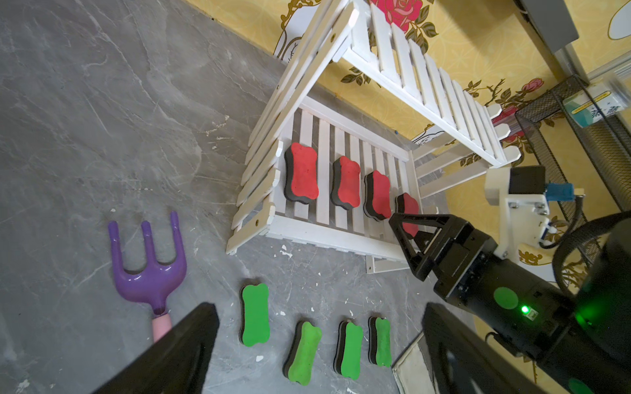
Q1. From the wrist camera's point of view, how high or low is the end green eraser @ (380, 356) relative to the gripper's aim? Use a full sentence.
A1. The TCP, moving up or down in the tool frame to center on the end green eraser @ (380, 356), needs to go 13.1 inches down.

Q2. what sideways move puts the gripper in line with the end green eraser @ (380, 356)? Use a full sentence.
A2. Measured sideways from the fingers, the position of the end green eraser @ (380, 356) is 4.4 inches right.

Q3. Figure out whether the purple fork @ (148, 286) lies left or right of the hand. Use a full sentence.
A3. In this image, the purple fork @ (148, 286) sits on the gripper's left.

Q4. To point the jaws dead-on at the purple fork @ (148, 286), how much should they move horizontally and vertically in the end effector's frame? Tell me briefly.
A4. It's 8.0 inches left and 5.0 inches down.

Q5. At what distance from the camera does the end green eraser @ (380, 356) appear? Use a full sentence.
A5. The end green eraser @ (380, 356) appears at a camera distance of 15.3 inches.

